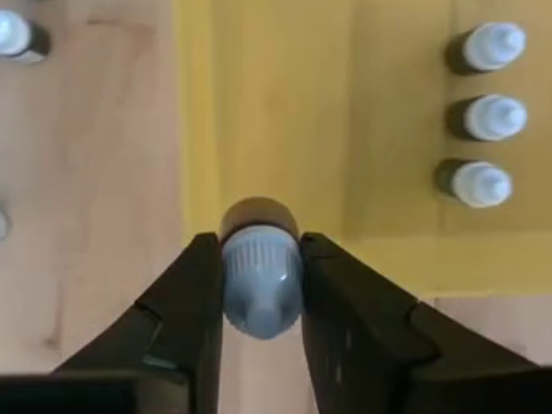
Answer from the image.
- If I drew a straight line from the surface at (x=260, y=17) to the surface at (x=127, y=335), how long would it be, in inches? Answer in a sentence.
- The distance separating the surface at (x=260, y=17) and the surface at (x=127, y=335) is roughly 8.1 in.
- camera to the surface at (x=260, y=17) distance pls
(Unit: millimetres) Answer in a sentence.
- The camera sees the surface at (x=260, y=17) at a depth of 243 mm.
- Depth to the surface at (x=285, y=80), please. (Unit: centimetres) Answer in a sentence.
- The surface at (x=285, y=80) lies at roughly 24.7 cm from the camera.
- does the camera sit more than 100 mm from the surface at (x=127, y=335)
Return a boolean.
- false
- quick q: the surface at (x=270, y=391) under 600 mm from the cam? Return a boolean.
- true
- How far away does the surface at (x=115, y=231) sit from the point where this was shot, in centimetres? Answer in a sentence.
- The distance from the camera to the surface at (x=115, y=231) is 25.3 cm.
